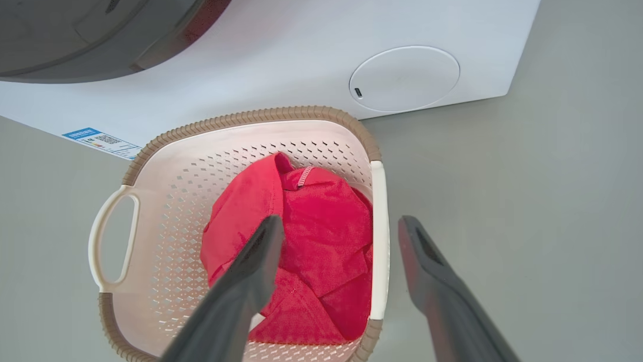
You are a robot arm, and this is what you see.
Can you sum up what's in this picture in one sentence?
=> A gripper hovers over a pale basket with a brown rim holding some fabric, next to a white appliance with a dark round door on a grey floor.
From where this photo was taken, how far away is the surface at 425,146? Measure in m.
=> 0.341 m
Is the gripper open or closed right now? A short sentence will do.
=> The gripper is open.
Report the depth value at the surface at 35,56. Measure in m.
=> 0.176 m
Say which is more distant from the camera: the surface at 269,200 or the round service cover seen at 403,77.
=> the surface at 269,200
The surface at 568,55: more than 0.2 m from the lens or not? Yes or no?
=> yes
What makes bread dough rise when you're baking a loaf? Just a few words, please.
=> Gas produced by yeast
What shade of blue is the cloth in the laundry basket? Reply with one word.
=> Red
